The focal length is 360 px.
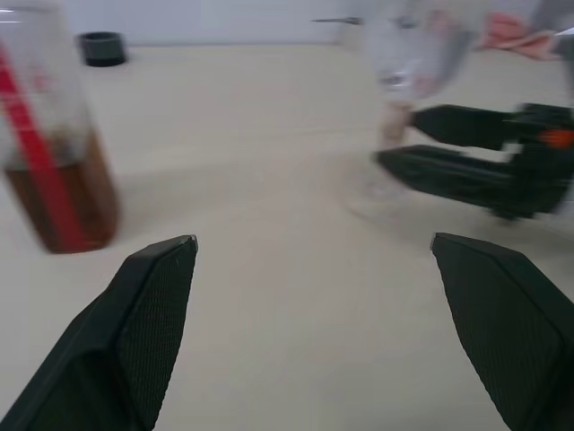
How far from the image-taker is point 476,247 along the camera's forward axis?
8.3cm

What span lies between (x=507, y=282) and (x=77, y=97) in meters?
0.216

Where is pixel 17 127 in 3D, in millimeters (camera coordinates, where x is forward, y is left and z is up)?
(166, 128, 42)

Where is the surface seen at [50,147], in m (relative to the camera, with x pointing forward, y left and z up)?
(0.179, 0.120, 0.035)

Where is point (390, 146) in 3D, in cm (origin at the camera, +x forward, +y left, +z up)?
(24.2, -7.0, 4.7)

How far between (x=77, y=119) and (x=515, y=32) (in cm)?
89.9

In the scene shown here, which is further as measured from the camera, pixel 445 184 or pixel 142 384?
pixel 445 184

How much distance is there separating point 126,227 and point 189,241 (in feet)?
0.560

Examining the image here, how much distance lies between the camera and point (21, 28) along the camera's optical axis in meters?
0.144

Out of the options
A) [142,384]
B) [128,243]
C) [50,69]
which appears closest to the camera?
[142,384]

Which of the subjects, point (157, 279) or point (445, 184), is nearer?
point (157, 279)

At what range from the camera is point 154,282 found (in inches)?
2.80

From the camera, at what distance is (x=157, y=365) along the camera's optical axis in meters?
0.071

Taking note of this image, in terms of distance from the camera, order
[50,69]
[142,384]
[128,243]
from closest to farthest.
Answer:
[142,384] → [50,69] → [128,243]

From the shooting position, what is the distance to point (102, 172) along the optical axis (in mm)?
226

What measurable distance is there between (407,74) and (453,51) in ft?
0.085

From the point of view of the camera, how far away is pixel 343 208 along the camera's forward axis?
0.271m

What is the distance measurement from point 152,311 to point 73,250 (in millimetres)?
188

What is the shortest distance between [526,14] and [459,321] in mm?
1018

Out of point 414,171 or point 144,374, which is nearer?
point 144,374

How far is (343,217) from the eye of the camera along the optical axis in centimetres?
26.2

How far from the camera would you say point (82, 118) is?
20.0 cm

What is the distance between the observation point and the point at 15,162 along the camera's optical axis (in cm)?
17.8
